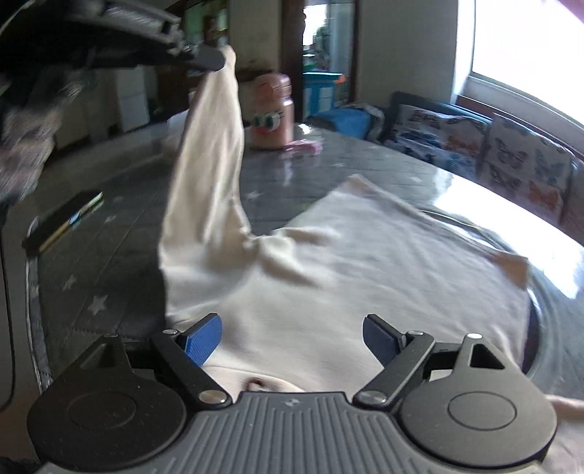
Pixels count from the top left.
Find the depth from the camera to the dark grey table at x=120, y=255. Depth: 0.269 m.
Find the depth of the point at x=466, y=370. Depth: 0.060 m.
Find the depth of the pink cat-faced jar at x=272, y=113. Depth: 0.467 m.
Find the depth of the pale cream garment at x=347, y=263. Depth: 0.267 m.
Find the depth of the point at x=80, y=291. Depth: 0.223 m.
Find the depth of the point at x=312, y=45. Depth: 3.026 m.
